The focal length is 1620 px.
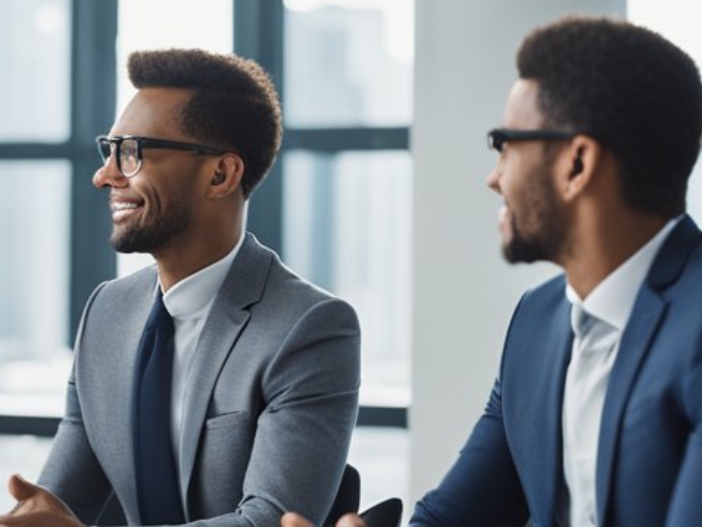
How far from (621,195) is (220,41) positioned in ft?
14.6

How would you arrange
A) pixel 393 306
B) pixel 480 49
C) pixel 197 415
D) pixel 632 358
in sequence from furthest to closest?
pixel 393 306 → pixel 480 49 → pixel 197 415 → pixel 632 358

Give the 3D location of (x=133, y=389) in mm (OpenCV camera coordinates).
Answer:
(-356, 206, 2627)

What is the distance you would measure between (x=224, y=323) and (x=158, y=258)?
0.23 metres

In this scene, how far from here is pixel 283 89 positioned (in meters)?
6.27

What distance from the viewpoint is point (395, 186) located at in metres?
6.23

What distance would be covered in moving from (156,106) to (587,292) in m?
1.02

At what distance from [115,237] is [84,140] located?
3822 millimetres

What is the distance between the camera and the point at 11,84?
664cm

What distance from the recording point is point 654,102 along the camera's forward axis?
6.68ft

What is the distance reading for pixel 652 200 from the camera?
6.72 feet

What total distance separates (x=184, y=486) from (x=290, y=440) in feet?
0.80

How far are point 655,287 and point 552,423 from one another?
223mm

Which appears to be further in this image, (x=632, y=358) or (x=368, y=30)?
(x=368, y=30)

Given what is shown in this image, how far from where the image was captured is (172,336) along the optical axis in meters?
2.71

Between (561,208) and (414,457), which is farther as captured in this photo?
(414,457)

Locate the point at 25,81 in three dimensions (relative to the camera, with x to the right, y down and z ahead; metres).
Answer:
(-1.34, -0.75, 6.61)

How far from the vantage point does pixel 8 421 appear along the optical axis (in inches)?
256

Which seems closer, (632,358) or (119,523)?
(632,358)

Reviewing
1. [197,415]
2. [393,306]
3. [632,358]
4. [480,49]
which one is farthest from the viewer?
[393,306]

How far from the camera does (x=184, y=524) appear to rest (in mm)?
2277

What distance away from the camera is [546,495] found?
2.05 metres

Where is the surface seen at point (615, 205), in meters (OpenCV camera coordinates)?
(0.33, -0.07, 2.04)
